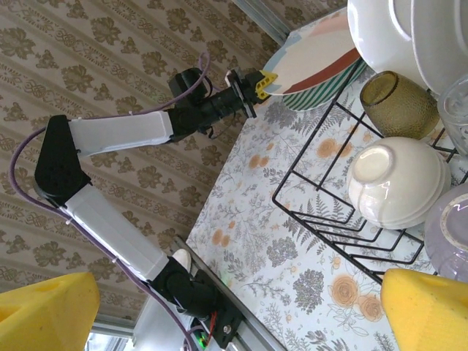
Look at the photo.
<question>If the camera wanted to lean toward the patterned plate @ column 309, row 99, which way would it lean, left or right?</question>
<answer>right</answer>
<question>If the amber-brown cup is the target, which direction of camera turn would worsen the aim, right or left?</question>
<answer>left</answer>
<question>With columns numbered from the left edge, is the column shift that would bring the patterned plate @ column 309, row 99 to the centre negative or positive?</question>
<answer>negative</answer>
